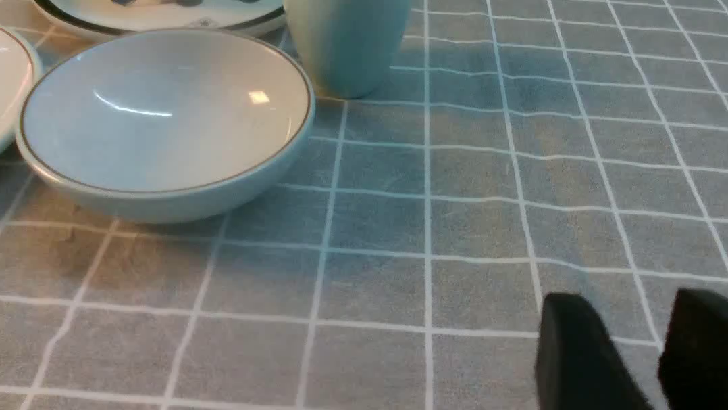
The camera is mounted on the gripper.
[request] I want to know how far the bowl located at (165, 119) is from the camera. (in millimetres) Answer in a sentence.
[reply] The camera sees the bowl located at (165, 119) at a depth of 328 millimetres.
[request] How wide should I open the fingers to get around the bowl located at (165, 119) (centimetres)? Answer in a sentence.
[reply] The bowl located at (165, 119) is approximately 12.6 centimetres in width.
